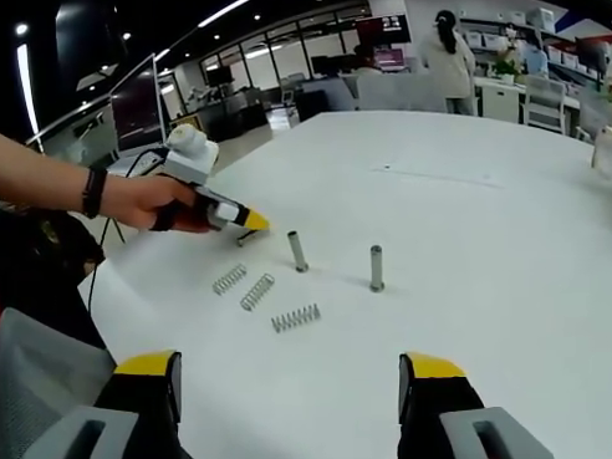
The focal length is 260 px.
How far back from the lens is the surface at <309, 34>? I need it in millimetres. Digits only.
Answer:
4630
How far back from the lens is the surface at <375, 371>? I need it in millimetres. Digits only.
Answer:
210
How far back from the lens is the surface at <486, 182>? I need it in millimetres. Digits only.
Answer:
427
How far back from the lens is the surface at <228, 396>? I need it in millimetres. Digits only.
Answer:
210
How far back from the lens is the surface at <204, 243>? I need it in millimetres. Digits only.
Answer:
446
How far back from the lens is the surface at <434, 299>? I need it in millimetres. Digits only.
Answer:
259
